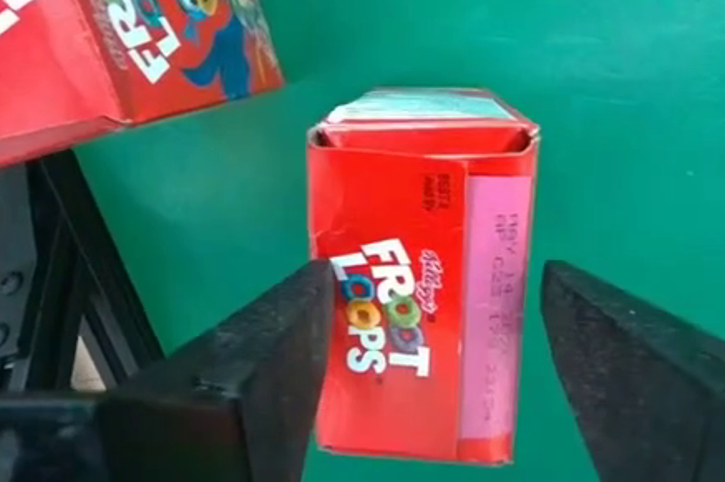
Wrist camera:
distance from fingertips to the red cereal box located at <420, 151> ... 29 millimeters
